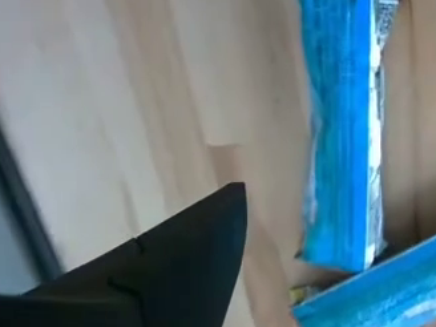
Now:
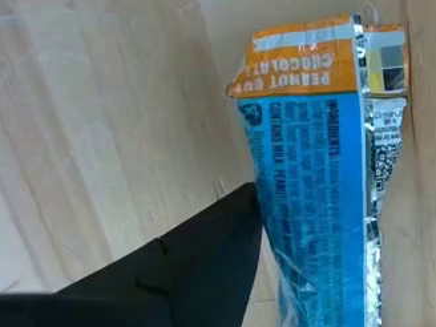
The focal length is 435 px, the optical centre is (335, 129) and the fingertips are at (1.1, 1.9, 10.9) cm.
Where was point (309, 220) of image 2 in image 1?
[335, 46]
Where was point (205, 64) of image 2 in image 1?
out of view
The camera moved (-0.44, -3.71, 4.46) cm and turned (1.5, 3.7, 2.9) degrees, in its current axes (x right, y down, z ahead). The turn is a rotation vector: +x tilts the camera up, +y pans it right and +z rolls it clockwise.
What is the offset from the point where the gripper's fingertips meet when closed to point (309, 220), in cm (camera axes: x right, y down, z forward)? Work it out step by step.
In image 1: (335, 46)
Lens distortion: small
Without the rotation = (335, 46) rotated by (-1.5, -3.7, -2.9) degrees = (303, 58)
Parallax in y = 58 - 220 = -162 px
Pixels from centre = 58 - 129 = -71 px
Depth = (focal length * move down - pixels from centre * move ahead) / parallax = (435 * (-3.71) - (-71) * 4.46) / (-162) = (-1613.85 - (-316.66)) / (-162) = -1297.19 / (-162) = 8.0 cm
Right of the camera = (x - centre x) * depth / focal length = (309 - 335) * 8.0 / 435 = -0.5 cm
Down from the camera = (y - centre y) * depth / focal length = (220 - 129) * 8.0 / 435 = 1.7 cm
Offset = (right, down, depth) - fingertips = (-0.5, 1.7, 8.0) - (1.1, 1.9, 10.9) = (-1.6, -0.2, -2.9) cm
If I closed now, would that point be between the fingertips? maybe
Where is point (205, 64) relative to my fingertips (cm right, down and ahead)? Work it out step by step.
In image 1: out of view, so can't triangulate
Depth by eye ≈ 9.5 cm
Right of the camera = (x - centre x) * depth / focal length = (205 - 335) * 9.5 / 435 = -2.8 cm
Down from the camera = (y - centre y) * depth / focal length = (64 - 129) * 9.5 / 435 = -1.4 cm
Offset = (right, down, depth) - fingertips = (-2.8, -1.4, 9.5) - (1.1, 1.9, 10.9) = (-3.9, -3.3, -1.4) cm
If I closed now, would that point be between the fingertips? no
